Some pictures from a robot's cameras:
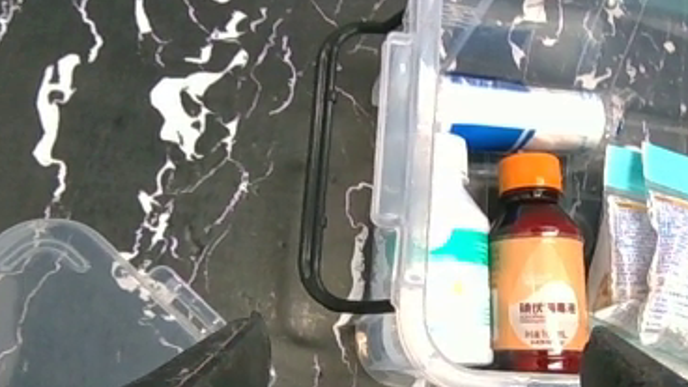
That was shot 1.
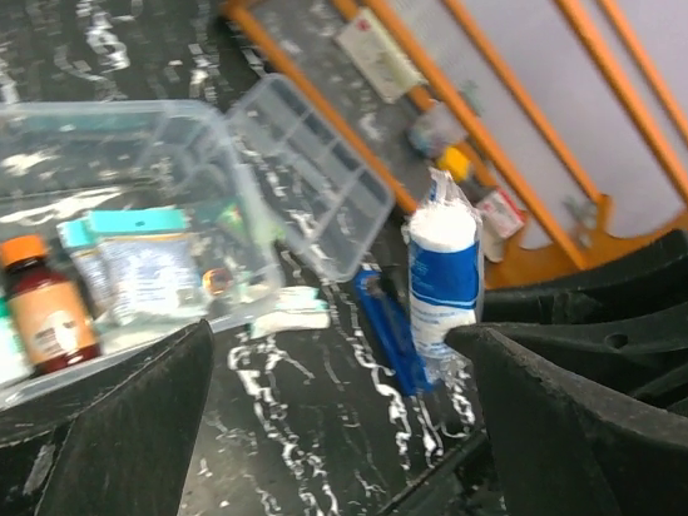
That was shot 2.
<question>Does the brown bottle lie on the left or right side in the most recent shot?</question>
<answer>Left</answer>
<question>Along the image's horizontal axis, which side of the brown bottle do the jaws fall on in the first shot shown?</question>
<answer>Left</answer>
